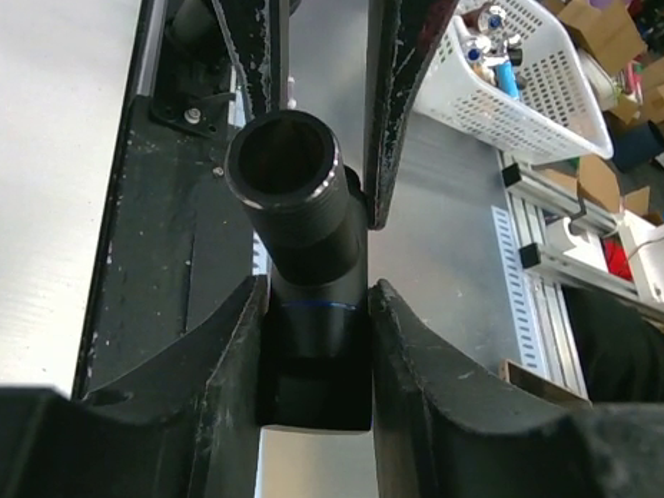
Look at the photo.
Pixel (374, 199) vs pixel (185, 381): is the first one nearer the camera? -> no
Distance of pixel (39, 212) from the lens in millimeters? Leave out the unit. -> 363
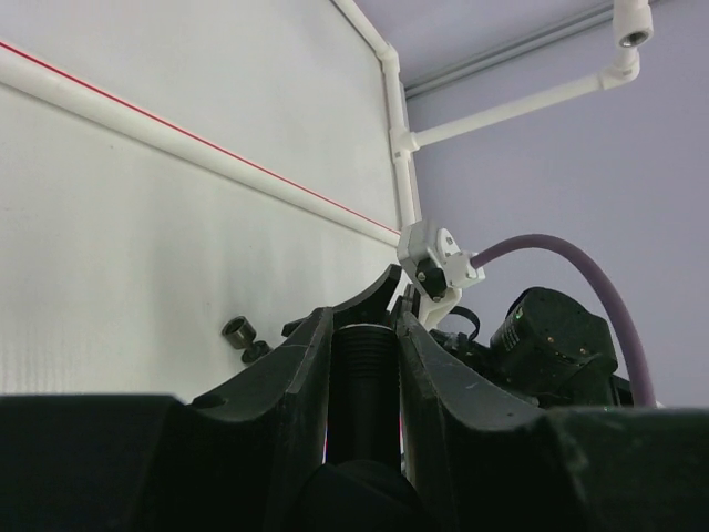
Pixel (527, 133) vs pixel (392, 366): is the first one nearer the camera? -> no
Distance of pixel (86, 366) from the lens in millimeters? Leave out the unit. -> 268
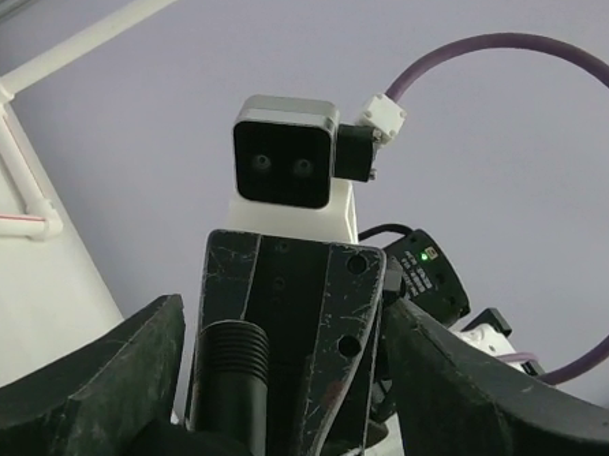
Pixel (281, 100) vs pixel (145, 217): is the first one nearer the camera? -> yes
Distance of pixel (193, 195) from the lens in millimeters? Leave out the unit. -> 835
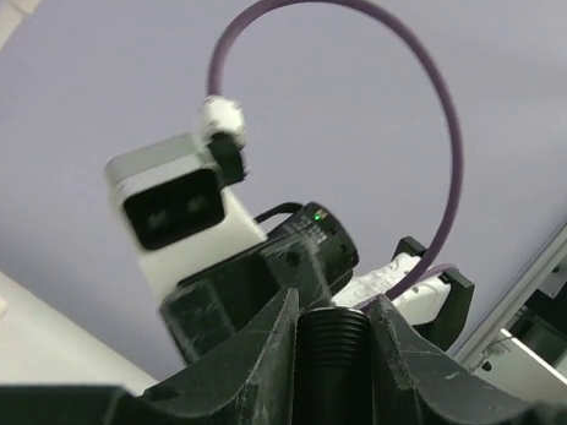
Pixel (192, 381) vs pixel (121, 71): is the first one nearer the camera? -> yes
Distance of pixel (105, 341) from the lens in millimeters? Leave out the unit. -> 822
